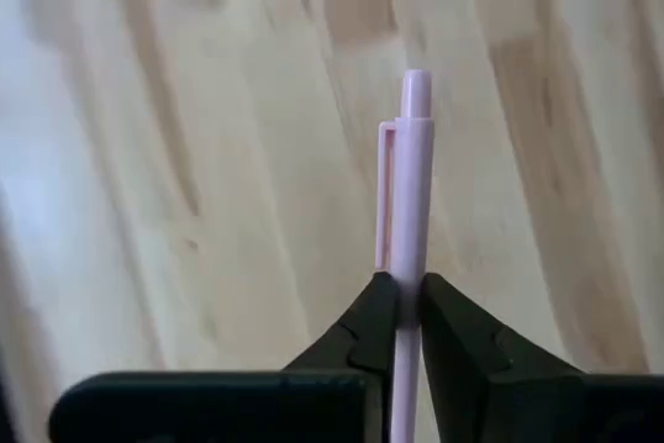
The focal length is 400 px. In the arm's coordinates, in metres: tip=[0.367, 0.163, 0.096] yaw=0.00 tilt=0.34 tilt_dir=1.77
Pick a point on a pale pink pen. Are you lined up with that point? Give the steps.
Pale pink pen: pixel (405, 184)
Going straight down, the gripper lands at: (411, 256)
Error right in the image ≈ -0.002 m
Error up in the image ≈ 0.029 m
Image right, in the arm's axes = (cos(yaw), sin(yaw)) = (cos(0.00), sin(0.00)) = (1.000, 0.000)
Image up, in the arm's axes = (-sin(yaw), cos(yaw)) = (0.000, 1.000)
Move = error right * image right + error up * image up = -0.002 * (1.000, 0.000) + 0.029 * (0.000, 1.000) = (-0.002, 0.029) m
New position = tip + move = (0.367, 0.163) + (-0.002, 0.029) = (0.365, 0.192) m
Distance to move = sqrt((-0.002)^2 + 0.029^2) = 0.029 m
Lined up (within 0.02 m)? 0.029 >= 0.02, so no
